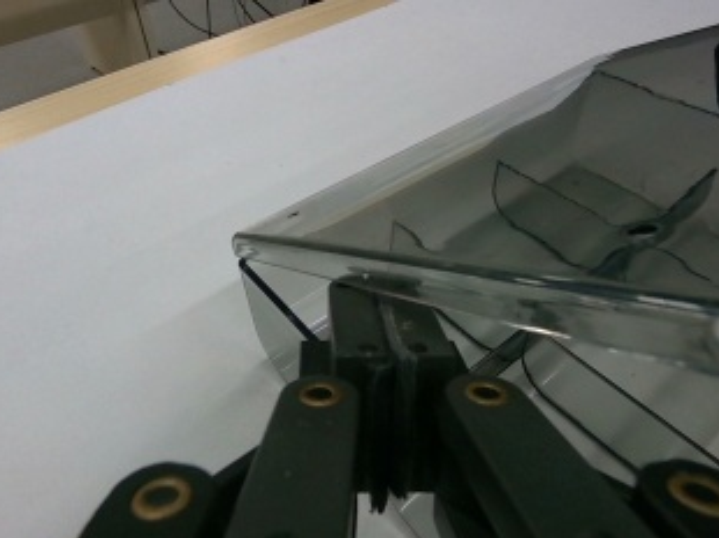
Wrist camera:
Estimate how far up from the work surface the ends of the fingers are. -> 0.059 m.
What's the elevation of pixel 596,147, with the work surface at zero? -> 0.015 m.
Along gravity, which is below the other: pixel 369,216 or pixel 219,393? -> Pixel 219,393.
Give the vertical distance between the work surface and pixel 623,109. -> 0.036 m.
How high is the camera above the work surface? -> 0.147 m.
